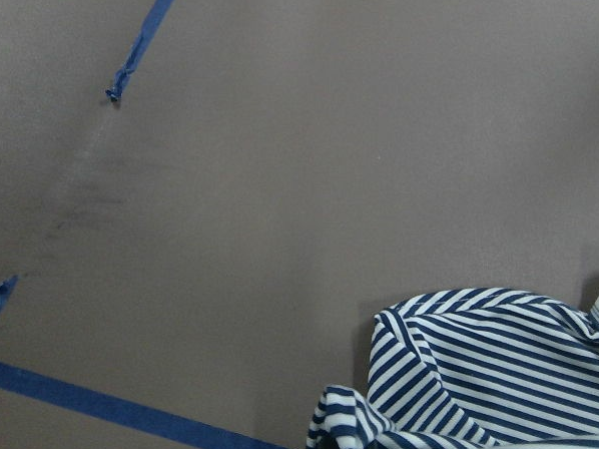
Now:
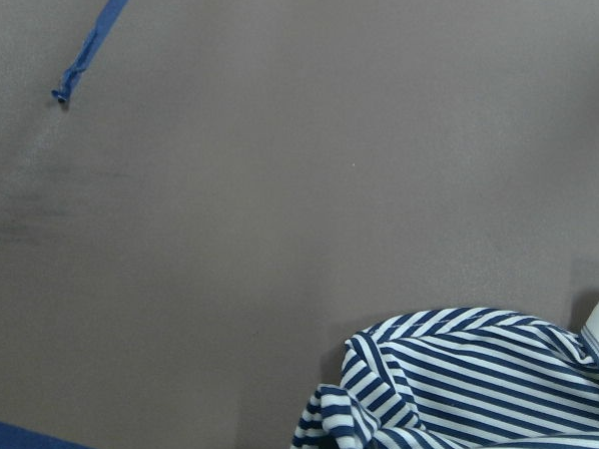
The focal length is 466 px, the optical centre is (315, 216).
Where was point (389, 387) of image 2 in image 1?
[414, 356]
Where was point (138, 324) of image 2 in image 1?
[189, 299]
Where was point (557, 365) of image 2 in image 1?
[568, 340]
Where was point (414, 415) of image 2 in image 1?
[437, 382]
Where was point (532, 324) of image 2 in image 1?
[545, 302]
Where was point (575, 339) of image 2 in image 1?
[585, 317]
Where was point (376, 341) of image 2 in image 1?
[402, 316]
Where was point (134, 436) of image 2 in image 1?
[188, 397]
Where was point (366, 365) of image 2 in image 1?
[393, 336]
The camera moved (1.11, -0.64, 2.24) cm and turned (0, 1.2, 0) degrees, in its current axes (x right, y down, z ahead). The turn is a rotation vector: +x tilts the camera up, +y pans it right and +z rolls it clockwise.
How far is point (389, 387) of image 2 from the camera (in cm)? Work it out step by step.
Match in image 1: (414, 356)
Lens distortion: small
Without the rotation = (414, 356) rotated by (0, -1.2, 0) degrees = (404, 355)
Parallax in y = 355 - 387 = -32 px
Pixels from centre = 355 - 216 = 139 px
Depth = (focal length × move down - pixels from centre × move ahead) / parallax = (466 × (-0.64) - 139 × 2.24) / (-32) = (-298.24 - 311.36) / (-32) = -609.6 / (-32) = 19.1 cm
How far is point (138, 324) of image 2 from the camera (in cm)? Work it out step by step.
Match in image 1: (189, 299)
Lens distortion: small
Without the rotation = (189, 299) rotated by (0, -1.2, 0) degrees = (178, 299)
Parallax in x = 178 - 138 = 40 px
Pixels from centre = 178 - 315 = -137 px
Depth = (focal length × move right - pixels from centre × move ahead) / parallax = (466 × 1.11 - (-137) × 2.24) / 40 = (517.26 - (-306.88)) / 40 = 824.14 / 40 = 20.6 cm
